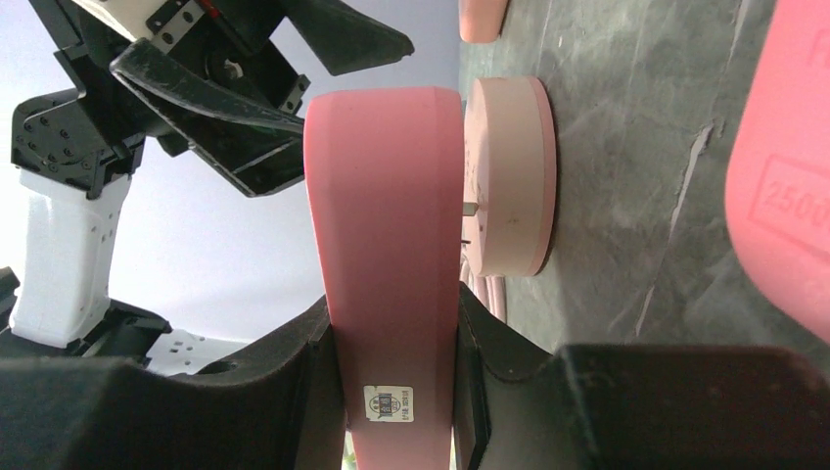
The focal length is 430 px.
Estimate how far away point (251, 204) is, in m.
0.693
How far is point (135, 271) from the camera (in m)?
0.772
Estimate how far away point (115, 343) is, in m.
0.424
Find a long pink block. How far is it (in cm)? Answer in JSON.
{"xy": [385, 134], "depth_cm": 8.0}
